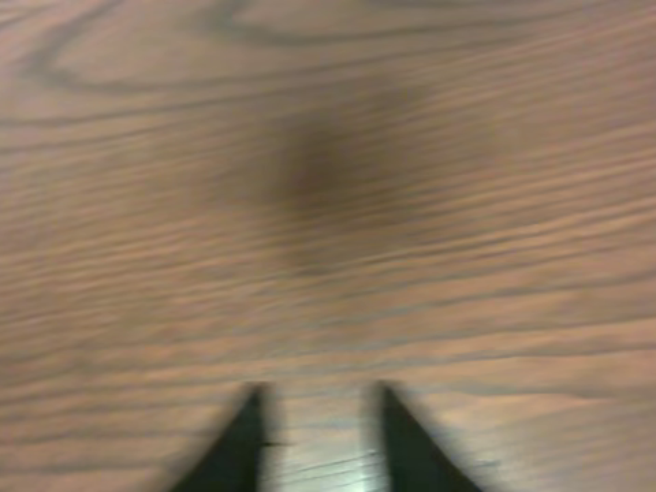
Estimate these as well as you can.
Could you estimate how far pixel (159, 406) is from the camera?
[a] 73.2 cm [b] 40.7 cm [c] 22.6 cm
c
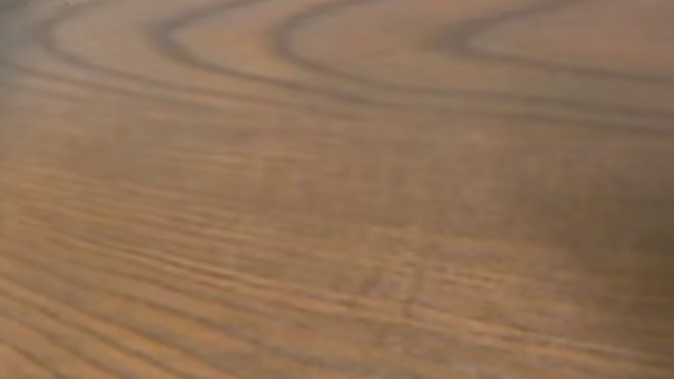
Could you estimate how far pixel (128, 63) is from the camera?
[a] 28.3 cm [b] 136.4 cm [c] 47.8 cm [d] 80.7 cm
c
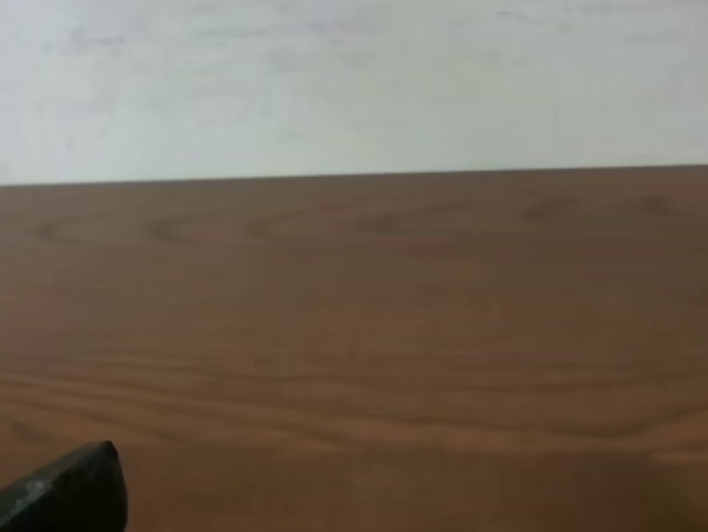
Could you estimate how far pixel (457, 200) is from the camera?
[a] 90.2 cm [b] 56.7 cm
b
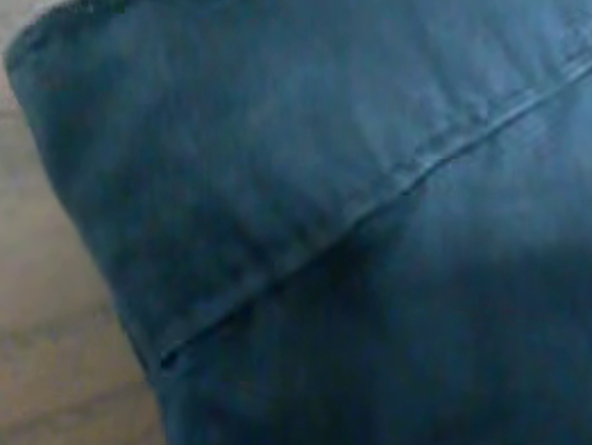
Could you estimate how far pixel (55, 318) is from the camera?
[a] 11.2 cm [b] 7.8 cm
a
